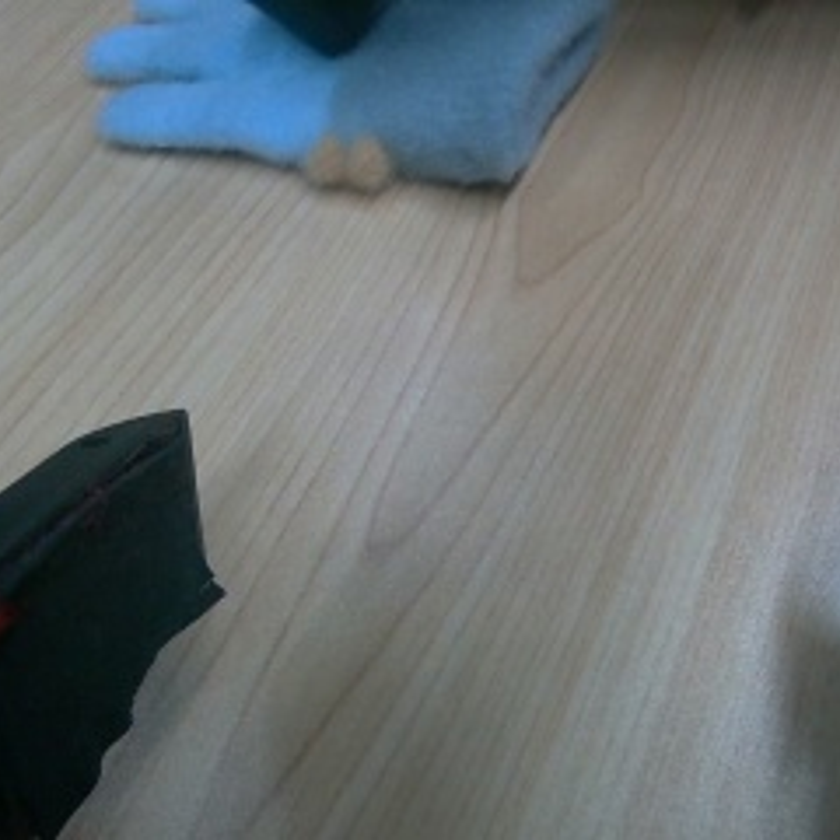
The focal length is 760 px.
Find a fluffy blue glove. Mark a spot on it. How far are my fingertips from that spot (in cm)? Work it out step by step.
Where the fingertips would meet: pixel (554, 471), depth: about 11.4 cm
Fluffy blue glove: pixel (432, 106), depth: about 15.2 cm
Forward = object depth - fingertip depth = 15.2 - 11.4 = 3.8 cm
Right of the fingertips: about -2.1 cm
Down from the fingertips: about -7.0 cm
Distance = sqrt(forward^2 + right^2 + down^2) = sqrt(3.8^2 + (-2.1)^2 + (-7.0)^2) = 8.2 cm
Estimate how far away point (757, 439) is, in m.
0.124
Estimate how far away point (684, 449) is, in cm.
12.4
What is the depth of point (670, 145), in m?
0.164
